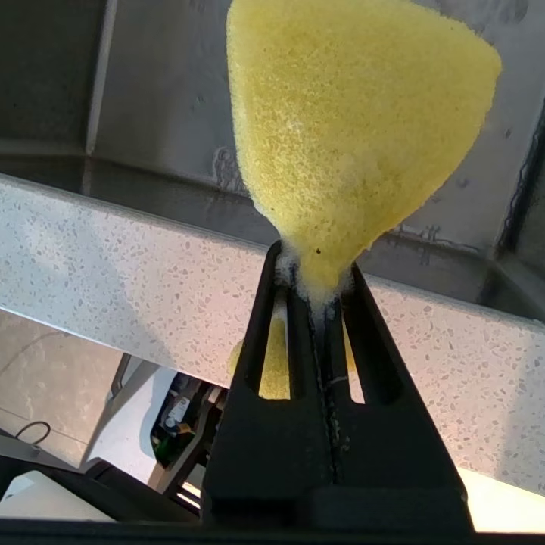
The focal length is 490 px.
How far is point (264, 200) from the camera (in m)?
0.105
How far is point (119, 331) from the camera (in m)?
0.363
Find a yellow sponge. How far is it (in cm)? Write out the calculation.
Location: (362, 74)
Edge pixels: (238, 152), (466, 152)
Apparent span = 466 - 238 = 228 px
Real span: about 4.7 cm
Depth = focal length * real span / apparent span = 490 * 4.7 / 228 = 10.1 cm
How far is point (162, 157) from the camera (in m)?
0.556
